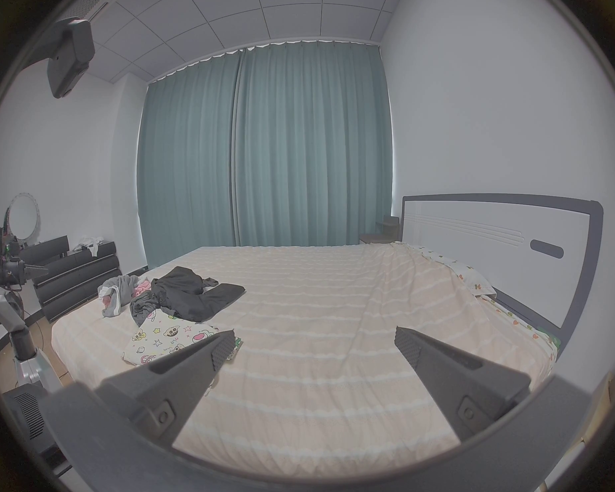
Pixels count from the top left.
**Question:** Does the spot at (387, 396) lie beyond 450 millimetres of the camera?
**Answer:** No.

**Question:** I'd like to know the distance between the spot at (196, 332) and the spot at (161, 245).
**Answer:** Approx. 2343 millimetres.

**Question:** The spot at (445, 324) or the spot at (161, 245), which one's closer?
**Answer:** The spot at (445, 324).

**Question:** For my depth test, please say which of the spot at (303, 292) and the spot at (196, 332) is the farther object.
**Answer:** The spot at (303, 292).

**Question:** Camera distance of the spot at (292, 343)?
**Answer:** Approx. 431 millimetres.

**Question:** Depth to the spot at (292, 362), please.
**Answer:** Approx. 367 millimetres.

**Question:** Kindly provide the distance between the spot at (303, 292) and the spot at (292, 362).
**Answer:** Approx. 362 millimetres.

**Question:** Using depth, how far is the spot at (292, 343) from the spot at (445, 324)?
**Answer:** Approx. 476 millimetres.

